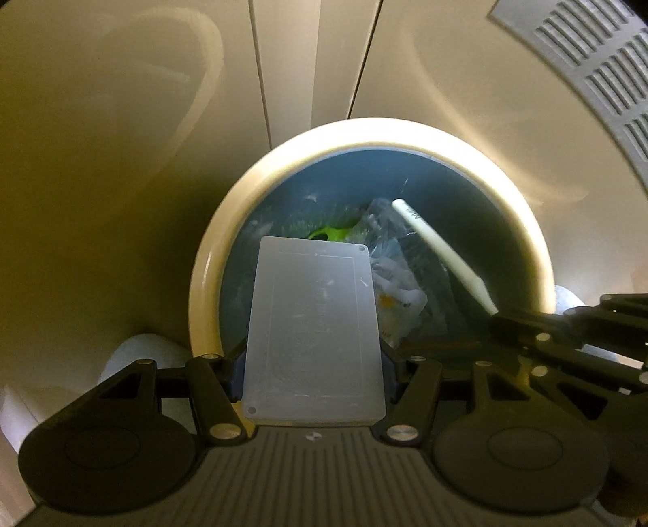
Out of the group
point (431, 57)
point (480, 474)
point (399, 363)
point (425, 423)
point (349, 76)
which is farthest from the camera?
point (349, 76)

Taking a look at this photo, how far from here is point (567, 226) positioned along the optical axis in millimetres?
213

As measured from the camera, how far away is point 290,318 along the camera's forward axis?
12.6cm

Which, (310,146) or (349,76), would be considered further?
(349,76)

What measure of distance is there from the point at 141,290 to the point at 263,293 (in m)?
0.13

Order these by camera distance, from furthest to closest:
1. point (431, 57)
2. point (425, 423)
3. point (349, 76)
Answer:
point (349, 76) → point (431, 57) → point (425, 423)

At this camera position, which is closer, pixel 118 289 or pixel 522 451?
pixel 522 451

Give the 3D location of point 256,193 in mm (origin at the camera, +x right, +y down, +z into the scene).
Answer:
(-37, -47, 179)

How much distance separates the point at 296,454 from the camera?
0.176 ft

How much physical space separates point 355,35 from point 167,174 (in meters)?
0.18

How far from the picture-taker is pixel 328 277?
14.0cm

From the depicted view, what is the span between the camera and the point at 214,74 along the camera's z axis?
133 millimetres

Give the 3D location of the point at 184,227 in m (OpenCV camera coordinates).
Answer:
(-0.100, -0.032, 0.210)

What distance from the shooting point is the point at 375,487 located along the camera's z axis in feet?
0.14

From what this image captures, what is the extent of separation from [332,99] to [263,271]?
0.759 ft

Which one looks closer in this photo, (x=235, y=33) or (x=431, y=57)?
(x=235, y=33)

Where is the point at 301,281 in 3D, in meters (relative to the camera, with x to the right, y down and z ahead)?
(-0.007, 0.005, 0.137)

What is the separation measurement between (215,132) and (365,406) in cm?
17.7

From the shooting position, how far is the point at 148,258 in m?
0.19

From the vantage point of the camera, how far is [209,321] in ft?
0.57

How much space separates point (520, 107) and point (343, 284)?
0.18 m

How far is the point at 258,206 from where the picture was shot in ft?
0.61

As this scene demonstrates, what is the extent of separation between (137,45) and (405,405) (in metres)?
0.16
